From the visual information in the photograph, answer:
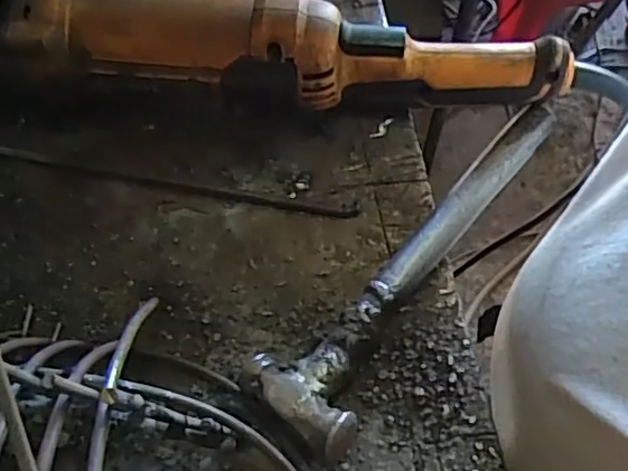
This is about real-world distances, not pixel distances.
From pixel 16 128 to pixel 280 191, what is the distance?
171 mm

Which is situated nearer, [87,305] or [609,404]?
[609,404]

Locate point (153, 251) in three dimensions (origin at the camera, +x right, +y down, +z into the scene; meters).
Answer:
(-0.093, 0.009, 0.382)

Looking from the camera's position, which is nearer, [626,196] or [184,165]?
[626,196]

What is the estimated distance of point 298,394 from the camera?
31.4 centimetres

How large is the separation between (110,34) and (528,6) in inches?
48.58

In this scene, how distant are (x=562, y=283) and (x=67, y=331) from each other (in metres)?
0.255

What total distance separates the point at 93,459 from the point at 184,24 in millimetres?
235

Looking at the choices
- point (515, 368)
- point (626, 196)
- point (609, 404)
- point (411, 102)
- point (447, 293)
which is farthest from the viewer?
point (411, 102)

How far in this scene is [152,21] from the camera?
0.365 meters

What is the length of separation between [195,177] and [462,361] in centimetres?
18.8

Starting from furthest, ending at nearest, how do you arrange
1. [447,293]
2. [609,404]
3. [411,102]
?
[411,102], [447,293], [609,404]

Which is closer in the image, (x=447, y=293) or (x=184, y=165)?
(x=447, y=293)

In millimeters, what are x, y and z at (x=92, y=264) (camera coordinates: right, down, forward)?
(-128, 17, 380)

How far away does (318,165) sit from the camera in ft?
1.320

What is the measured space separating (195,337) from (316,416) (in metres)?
0.088

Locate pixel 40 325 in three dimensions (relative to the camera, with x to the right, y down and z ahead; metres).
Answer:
(-0.151, 0.050, 0.362)

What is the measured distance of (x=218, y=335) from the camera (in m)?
0.358

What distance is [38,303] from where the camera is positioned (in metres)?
0.369

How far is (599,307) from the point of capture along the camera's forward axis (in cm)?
26.2

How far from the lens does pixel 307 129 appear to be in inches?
16.10

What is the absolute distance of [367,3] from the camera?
0.454 meters

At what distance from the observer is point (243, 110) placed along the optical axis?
16.04 inches
